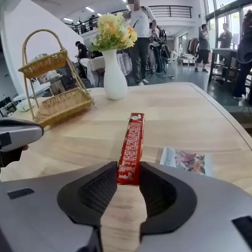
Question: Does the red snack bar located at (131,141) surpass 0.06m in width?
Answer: Nope

